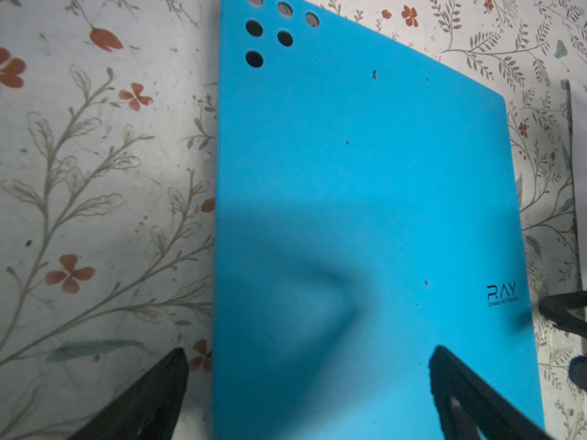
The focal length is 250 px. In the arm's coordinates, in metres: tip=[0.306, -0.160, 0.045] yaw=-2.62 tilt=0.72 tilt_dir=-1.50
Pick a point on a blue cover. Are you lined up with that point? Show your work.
Blue cover: pixel (370, 259)
Going straight down, the gripper lands at: (291, 348)
Gap right in the picture ≈ 0.041 m
Gap up in the picture ≈ 0.037 m
Picture right, in the arm's axes = (cos(yaw), sin(yaw)) = (cos(-2.62), sin(-2.62)) = (-0.867, -0.498)
Picture up, in the arm's axes = (-sin(yaw), cos(yaw)) = (0.498, -0.867)
Move = gap right × picture right + gap up × picture up = 0.041 × (-0.867, -0.498) + 0.037 × (0.498, -0.867) = (-0.017, -0.052) m
Goal = tip + move = (0.306, -0.160) + (-0.017, -0.052) = (0.289, -0.212) m
Distance to move = √((-0.017)² + (-0.052)²) = 0.055 m
Lined up (within 0.02 m)? 0.055 ≥ 0.02, so no
